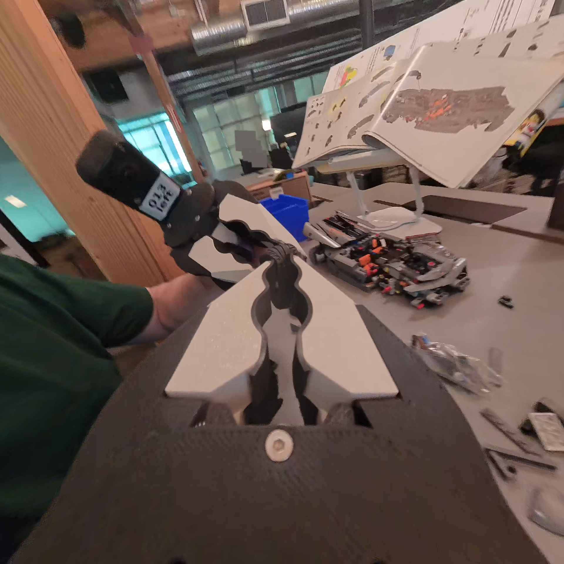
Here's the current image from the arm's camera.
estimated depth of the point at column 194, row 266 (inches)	8.2
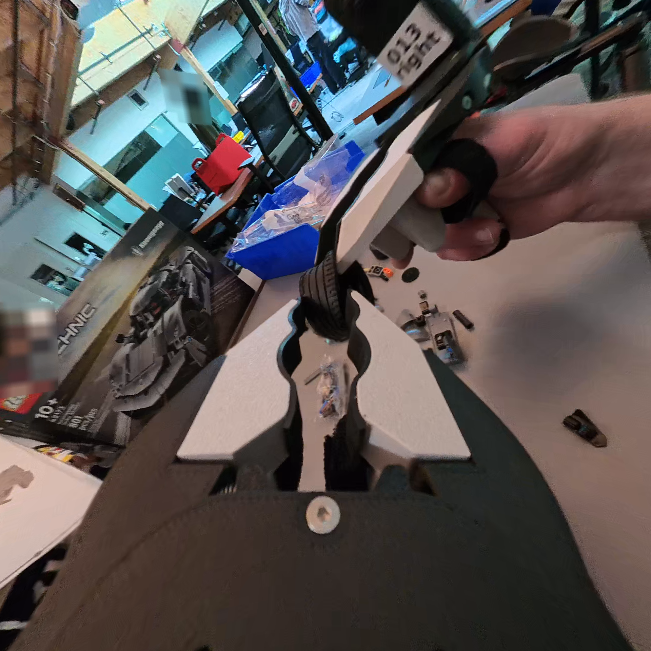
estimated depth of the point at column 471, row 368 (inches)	9.9
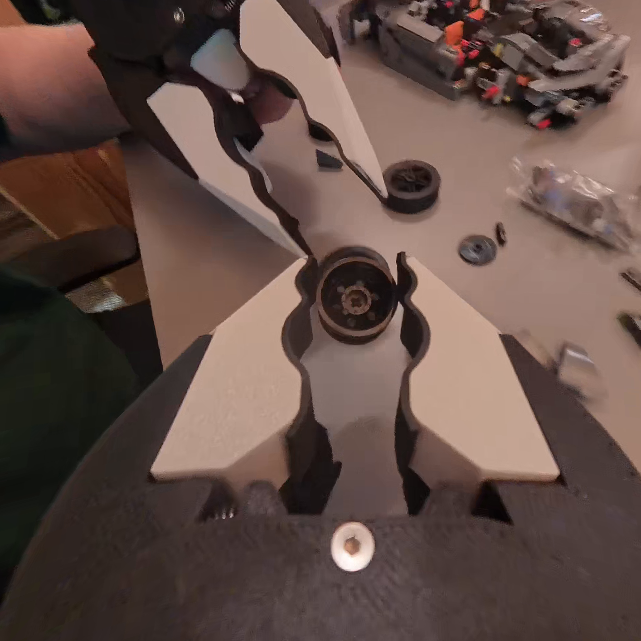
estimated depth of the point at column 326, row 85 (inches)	6.1
